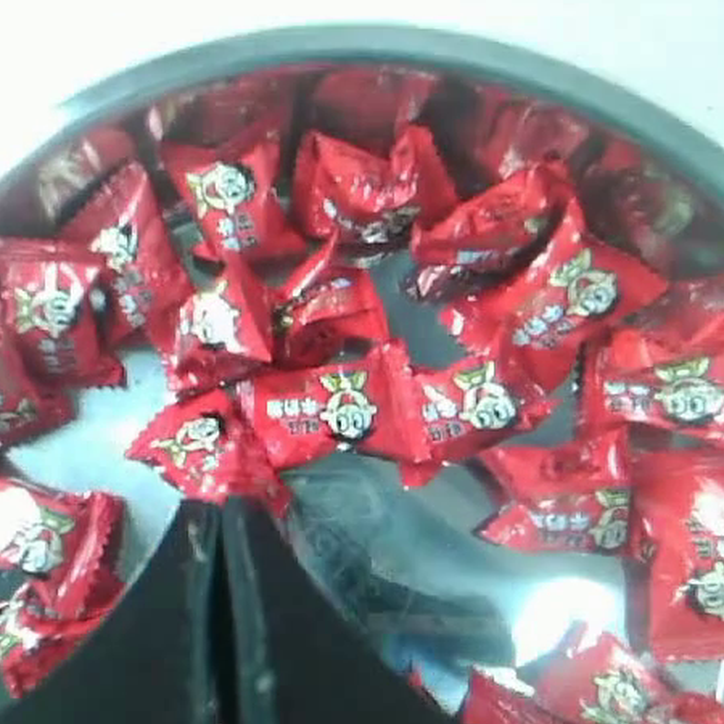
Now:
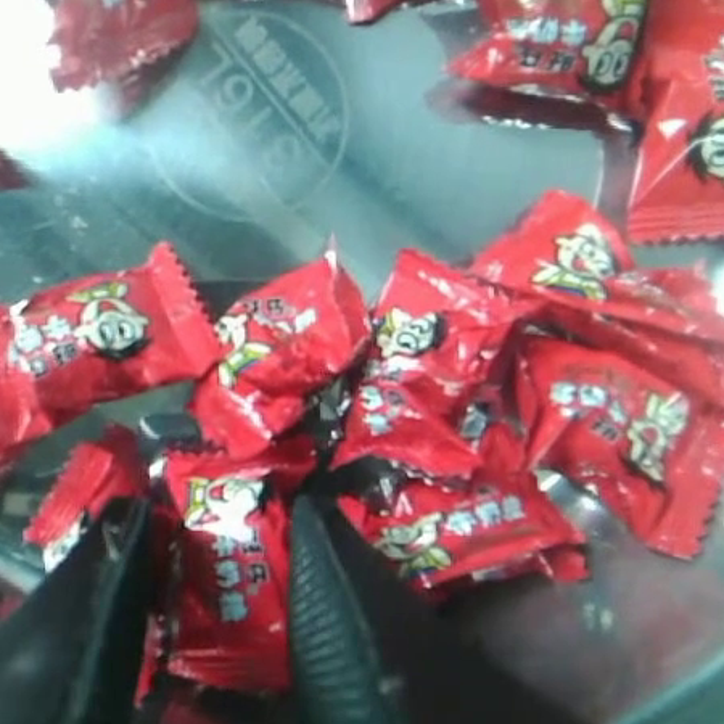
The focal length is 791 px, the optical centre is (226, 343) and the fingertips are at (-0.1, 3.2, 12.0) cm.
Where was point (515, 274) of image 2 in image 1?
[566, 708]
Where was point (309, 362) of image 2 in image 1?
out of view
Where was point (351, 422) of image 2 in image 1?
out of view
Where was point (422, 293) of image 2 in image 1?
[496, 714]
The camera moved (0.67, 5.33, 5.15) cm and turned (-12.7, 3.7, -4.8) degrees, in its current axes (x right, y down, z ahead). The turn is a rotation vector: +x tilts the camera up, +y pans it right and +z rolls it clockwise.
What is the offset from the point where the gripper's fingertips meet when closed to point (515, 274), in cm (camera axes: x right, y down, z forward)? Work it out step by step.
In image 1: (566, 708)
Lens distortion: small
With the camera's turn undone = (566, 708) rotated by (12.7, -3.7, 4.8) degrees = (463, 528)
Parallax in y = 528 - 274 = 254 px
Pixels from centre = 528 - 343 = 185 px
Depth = (focal length * move down - pixels from centre * move ahead) / parallax = (791 * 5.33 - 185 * 5.15) / 254 = (4216.03 - 952.75) / 254 = 3263.28 / 254 = 12.8 cm
Right of the camera = (x - centre x) * depth / focal length = (515 - 226) * 12.8 / 791 = 4.7 cm
Down from the camera = (y - centre y) * depth / focal length = (274 - 343) * 12.8 / 791 = -1.1 cm
From the fingertips = (right, down, depth) - fingertips = (4.7, -1.1, 12.8) - (-0.1, 3.2, 12.0) = (4.8, -4.3, 0.8) cm
Would closing now pinch that exact spot? no
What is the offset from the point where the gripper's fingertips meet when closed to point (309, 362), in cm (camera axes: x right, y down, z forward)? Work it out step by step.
In image 1: out of view, so can't triangulate
Estimated depth ≈ 13.1 cm
Right of the camera = (x - centre x) * depth / focal length = (309 - 226) * 13.1 / 791 = 1.4 cm
Down from the camera = (y - centre y) * depth / focal length = (362 - 343) * 13.1 / 791 = 0.3 cm
From the fingertips = (right, down, depth) - fingertips = (1.4, 0.3, 13.1) - (-0.1, 3.2, 12.0) = (1.5, -2.9, 1.1) cm
Would closing now pinch that exact spot? no
